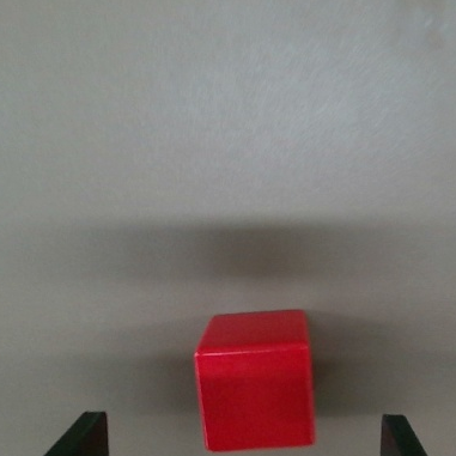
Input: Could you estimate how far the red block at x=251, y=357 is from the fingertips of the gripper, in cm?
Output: 3.8cm, roughly.
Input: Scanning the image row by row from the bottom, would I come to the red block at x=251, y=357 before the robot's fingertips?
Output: No.
